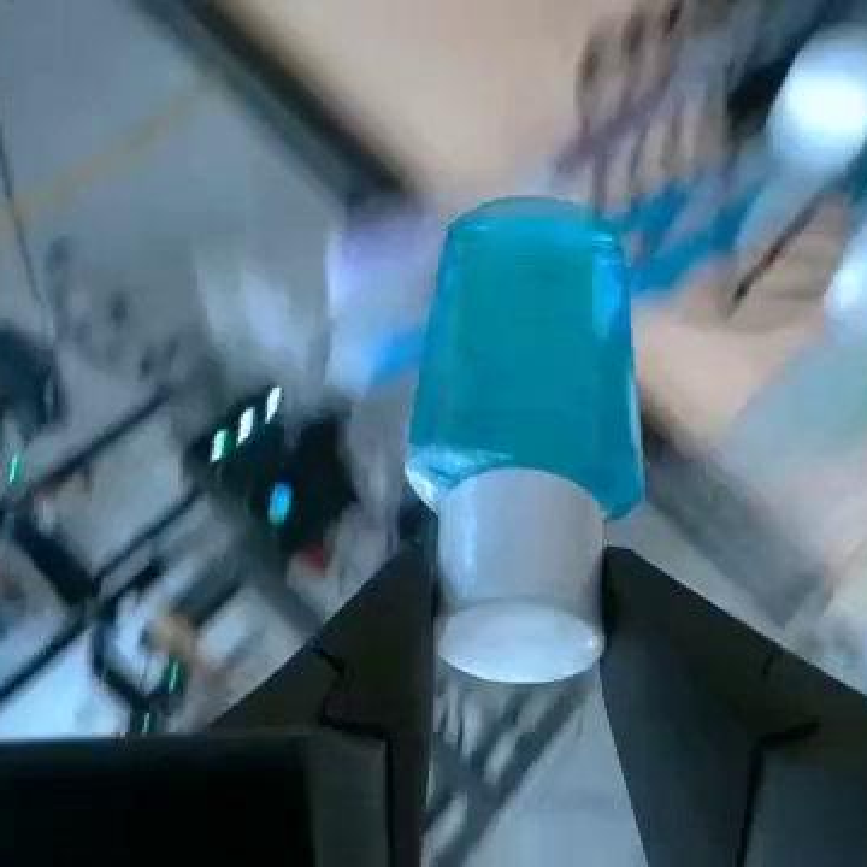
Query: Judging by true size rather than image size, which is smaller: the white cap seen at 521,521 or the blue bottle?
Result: white cap
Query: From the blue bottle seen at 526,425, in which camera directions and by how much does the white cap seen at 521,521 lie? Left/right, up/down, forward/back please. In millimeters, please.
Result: 2 to the left; 12 down; 11 back
